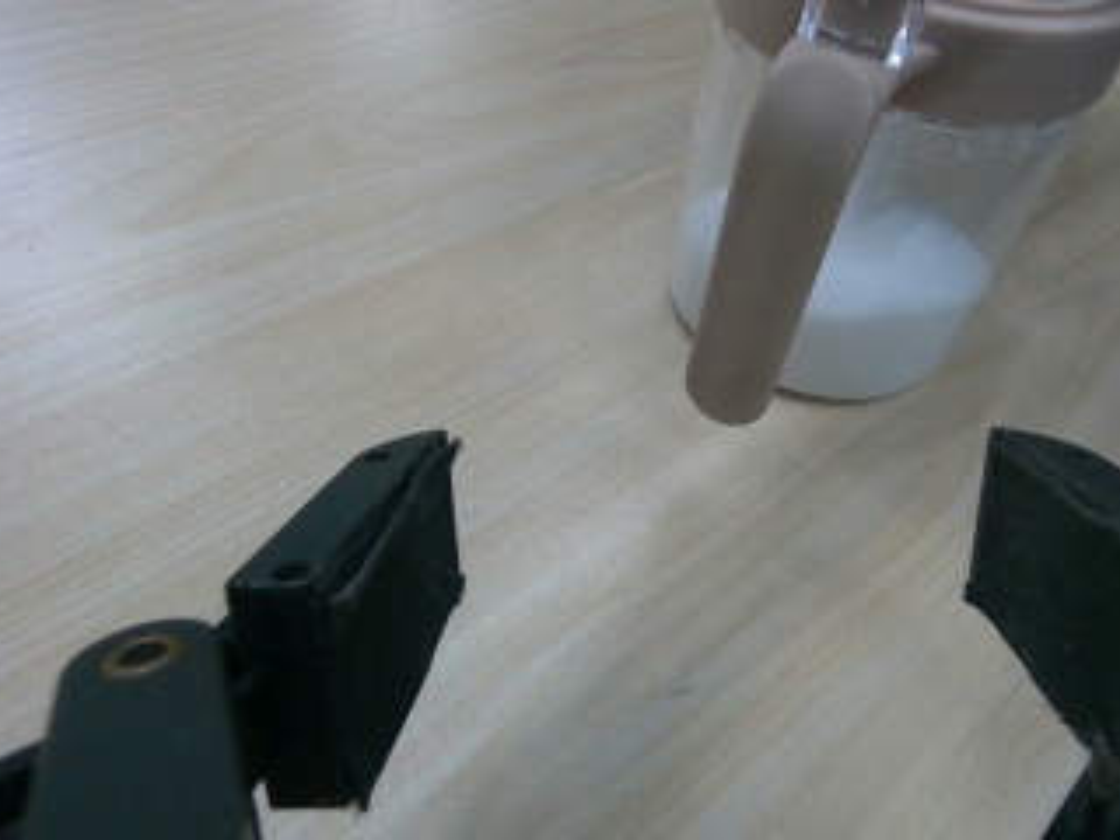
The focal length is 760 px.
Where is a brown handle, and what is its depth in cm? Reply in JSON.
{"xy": [824, 89], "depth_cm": 11.1}
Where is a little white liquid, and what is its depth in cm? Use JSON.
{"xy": [901, 278], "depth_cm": 16.3}
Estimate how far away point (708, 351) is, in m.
0.145
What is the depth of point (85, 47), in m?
0.255
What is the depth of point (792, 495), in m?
0.172
